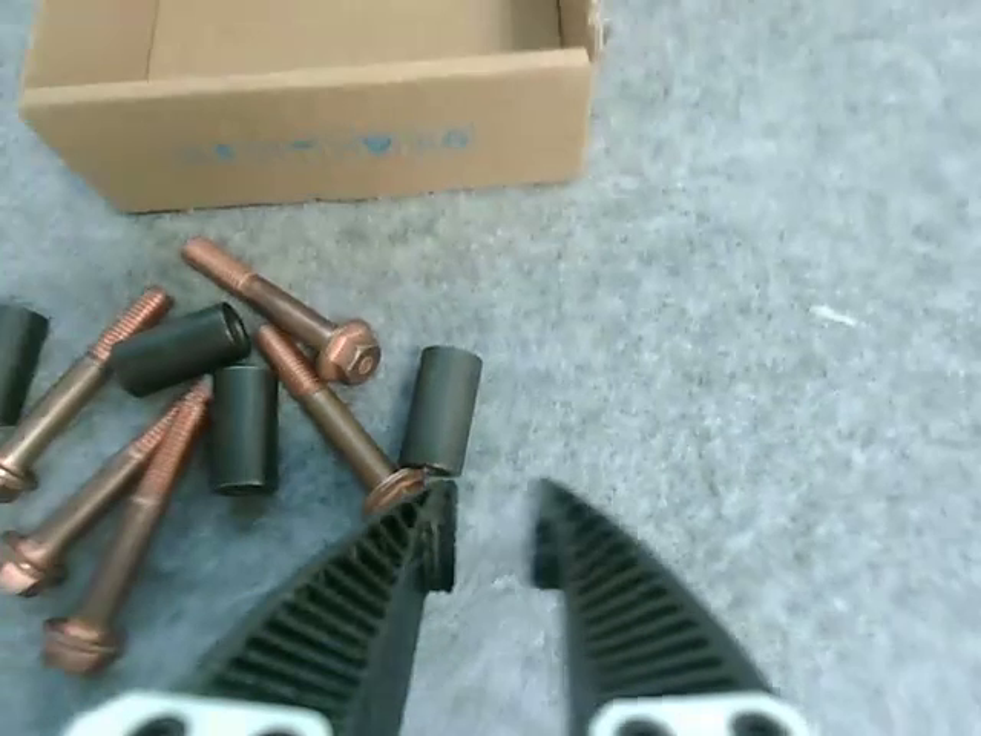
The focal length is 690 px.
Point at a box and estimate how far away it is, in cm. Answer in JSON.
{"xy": [308, 126], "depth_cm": 18.9}
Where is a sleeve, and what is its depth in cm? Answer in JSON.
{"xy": [443, 408], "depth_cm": 18.7}
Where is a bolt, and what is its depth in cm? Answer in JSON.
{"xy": [330, 417], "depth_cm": 19.4}
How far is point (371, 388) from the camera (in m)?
0.204
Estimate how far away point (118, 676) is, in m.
0.183
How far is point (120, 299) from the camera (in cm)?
21.8
